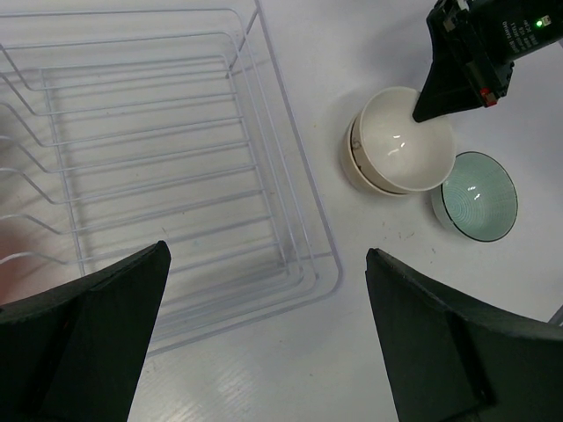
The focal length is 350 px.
Rotating the image by a half turn, which half holds the rack located at 147,135, right or left?
right
After exchanging the two side halves of this picture, would the left half contain the part of the teal bowl located at 476,201?
yes
